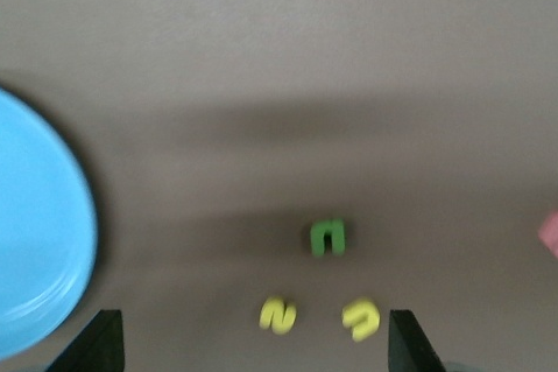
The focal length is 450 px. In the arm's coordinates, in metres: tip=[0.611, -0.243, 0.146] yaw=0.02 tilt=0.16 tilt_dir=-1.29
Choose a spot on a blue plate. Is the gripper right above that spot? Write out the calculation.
Blue plate: at (4, 212)
Where the gripper would land: (261, 185)
Error right in the image ≈ -0.175 m
Error up in the image ≈ -0.011 m
Image right, in the arm's axes = (cos(yaw), sin(yaw)) = (cos(0.02), sin(0.02)) = (1.000, 0.020)
Image up, in the arm's axes = (-sin(yaw), cos(yaw)) = (-0.020, 1.000)
Move = error right × image right + error up × image up = -0.175 × (1.000, 0.020) + (-0.011) × (-0.020, 1.000) = (-0.175, -0.014) m
Target = tip + move = (0.611, -0.243) + (-0.175, -0.014) = (0.436, -0.257) m
Length of the move = √((-0.175)² + (-0.014)²) = 0.176 m
Lined up (within 0.02 m)? 0.176 ≥ 0.02, so no
